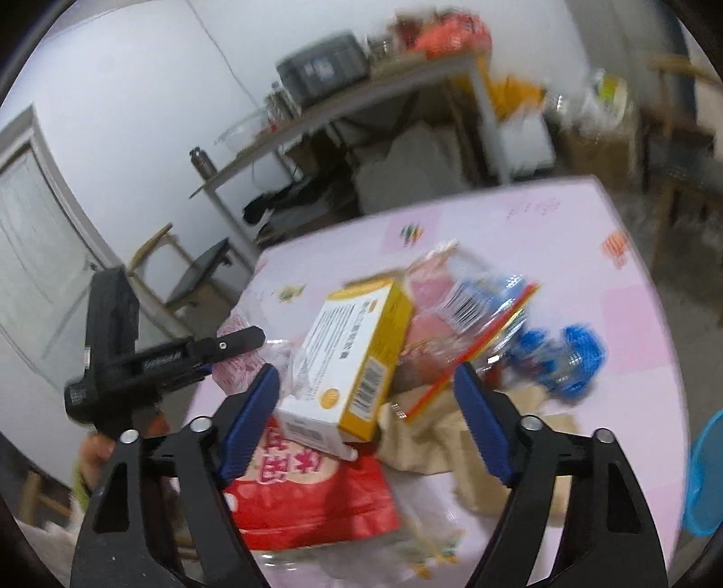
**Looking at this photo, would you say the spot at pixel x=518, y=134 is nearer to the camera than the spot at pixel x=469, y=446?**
no

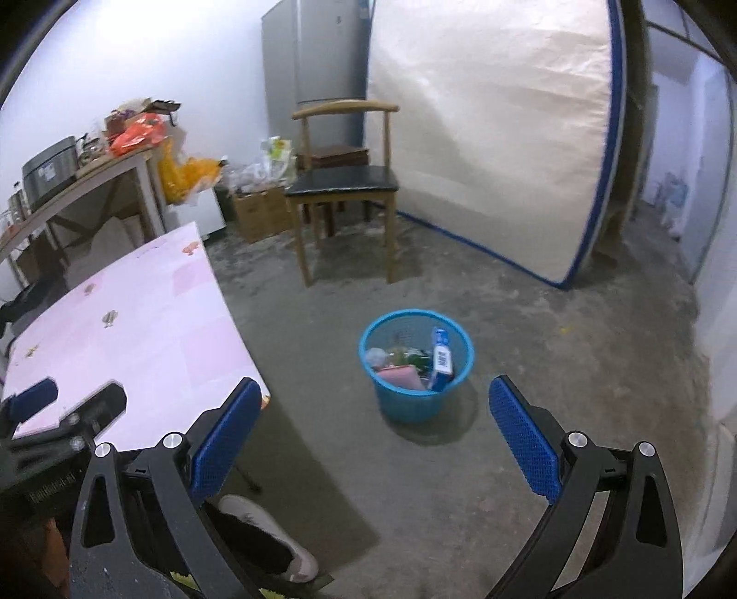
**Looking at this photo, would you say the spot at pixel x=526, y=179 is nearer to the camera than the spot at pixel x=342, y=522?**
no

